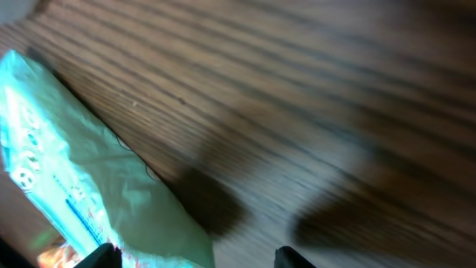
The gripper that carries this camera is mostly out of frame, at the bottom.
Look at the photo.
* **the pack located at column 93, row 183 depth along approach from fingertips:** 1.9 cm
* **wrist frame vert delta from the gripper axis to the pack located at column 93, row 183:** up 1.8 cm
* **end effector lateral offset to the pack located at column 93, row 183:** left 4.1 cm
